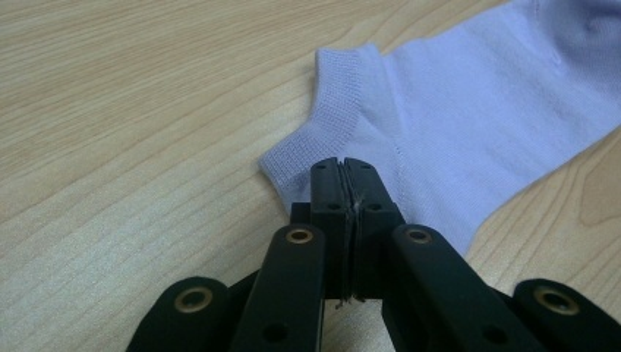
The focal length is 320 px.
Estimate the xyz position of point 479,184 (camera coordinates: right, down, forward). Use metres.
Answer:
(0.065, 0.003, 0.122)

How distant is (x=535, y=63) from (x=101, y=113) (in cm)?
19.4

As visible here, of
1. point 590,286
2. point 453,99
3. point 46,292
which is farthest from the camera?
point 453,99

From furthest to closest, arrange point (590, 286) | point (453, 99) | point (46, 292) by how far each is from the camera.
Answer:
point (453, 99) > point (590, 286) > point (46, 292)

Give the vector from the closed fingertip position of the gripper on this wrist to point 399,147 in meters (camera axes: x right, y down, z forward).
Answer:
(0.024, -0.019, 0.009)

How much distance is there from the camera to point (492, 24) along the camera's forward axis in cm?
16.2

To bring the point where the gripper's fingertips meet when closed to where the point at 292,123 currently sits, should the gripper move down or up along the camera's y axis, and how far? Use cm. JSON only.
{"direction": "up", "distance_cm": 2.8}

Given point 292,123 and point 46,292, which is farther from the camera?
point 292,123

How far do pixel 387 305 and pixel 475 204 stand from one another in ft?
0.211

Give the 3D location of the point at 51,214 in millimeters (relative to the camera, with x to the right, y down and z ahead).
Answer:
(-81, 12, 99)

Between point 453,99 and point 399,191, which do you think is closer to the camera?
point 399,191

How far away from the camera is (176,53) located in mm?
134

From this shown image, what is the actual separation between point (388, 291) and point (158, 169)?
0.280 feet

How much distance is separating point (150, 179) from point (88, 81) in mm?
51

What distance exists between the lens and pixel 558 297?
0.186 feet

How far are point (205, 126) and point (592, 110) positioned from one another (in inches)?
6.75

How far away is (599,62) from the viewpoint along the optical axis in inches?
6.00

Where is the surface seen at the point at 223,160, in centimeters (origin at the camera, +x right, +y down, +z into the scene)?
(-3.2, -0.6, 11.5)

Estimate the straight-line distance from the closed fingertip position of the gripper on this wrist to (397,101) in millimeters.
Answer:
50

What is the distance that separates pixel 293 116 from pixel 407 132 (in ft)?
0.151

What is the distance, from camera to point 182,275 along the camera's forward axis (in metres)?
0.096

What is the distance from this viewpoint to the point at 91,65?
126mm

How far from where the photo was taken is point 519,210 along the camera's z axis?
0.121 m

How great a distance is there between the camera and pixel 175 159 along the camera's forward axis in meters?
0.113

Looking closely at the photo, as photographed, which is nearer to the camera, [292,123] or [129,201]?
[129,201]

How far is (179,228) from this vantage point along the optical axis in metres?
0.102

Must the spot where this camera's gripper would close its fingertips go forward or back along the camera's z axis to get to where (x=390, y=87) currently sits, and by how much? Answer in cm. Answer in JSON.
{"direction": "forward", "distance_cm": 2.0}
